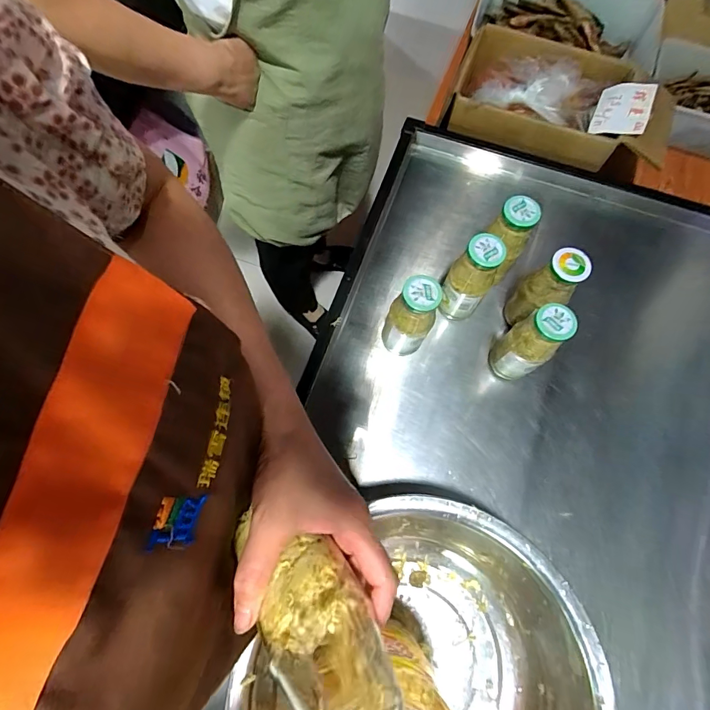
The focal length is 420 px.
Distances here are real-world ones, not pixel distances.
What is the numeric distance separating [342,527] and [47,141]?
0.255 m

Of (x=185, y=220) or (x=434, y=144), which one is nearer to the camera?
(x=185, y=220)

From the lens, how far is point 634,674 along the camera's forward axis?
53.9 cm

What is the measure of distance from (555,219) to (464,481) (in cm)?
52.9

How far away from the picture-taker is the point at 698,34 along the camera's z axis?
0.894m

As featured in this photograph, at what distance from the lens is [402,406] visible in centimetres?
65.0

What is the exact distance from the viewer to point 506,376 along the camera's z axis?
65.1 centimetres

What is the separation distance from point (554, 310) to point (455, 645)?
44.7cm

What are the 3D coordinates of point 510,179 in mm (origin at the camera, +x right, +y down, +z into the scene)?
(294, -331, 790)

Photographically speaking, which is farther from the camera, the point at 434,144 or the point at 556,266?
the point at 434,144

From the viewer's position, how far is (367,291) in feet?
2.384

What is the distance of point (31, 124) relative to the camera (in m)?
0.179

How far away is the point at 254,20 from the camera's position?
21.41 inches

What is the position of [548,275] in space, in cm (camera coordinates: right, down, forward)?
(25.6, -10.5, 55.4)

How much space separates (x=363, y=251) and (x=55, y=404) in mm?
610

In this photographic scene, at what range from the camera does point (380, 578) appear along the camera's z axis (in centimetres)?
25.7

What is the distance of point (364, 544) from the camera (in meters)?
0.262

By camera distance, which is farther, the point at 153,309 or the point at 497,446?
the point at 497,446

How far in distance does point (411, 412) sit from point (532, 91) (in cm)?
63.4

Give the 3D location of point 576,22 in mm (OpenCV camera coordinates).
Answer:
(491, -737, 927)

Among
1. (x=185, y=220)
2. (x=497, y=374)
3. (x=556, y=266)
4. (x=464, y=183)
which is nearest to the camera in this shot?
(x=185, y=220)

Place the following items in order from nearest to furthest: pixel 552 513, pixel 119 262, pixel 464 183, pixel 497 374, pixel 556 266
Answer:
pixel 119 262, pixel 556 266, pixel 552 513, pixel 497 374, pixel 464 183

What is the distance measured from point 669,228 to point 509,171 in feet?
0.976
